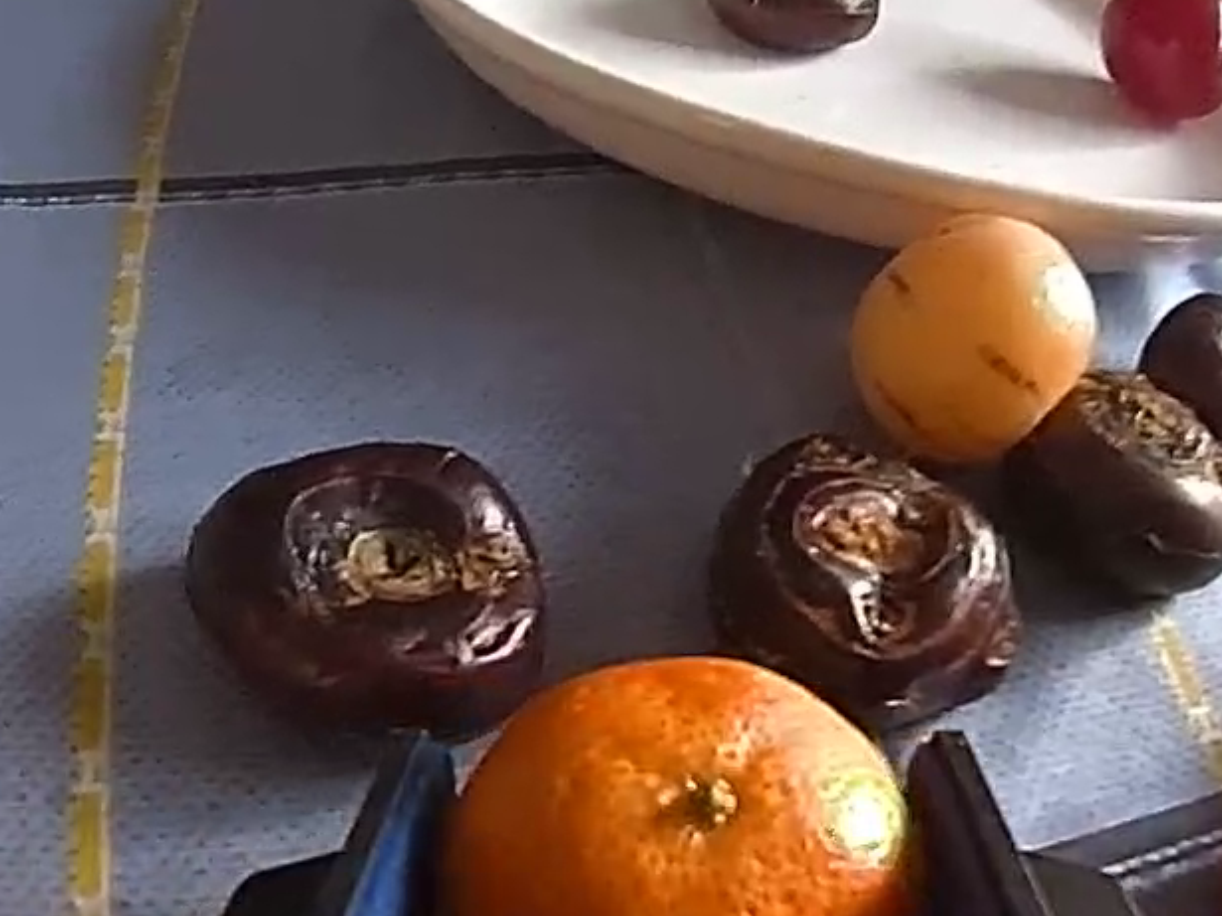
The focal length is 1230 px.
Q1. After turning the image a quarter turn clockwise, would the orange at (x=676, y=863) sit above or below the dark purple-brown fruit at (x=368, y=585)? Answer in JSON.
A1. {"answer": "below"}

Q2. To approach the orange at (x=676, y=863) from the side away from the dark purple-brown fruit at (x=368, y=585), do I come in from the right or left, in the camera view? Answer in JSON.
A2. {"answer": "right"}

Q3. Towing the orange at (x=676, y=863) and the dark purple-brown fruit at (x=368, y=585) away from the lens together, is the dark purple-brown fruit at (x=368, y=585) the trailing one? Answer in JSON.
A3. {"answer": "no"}

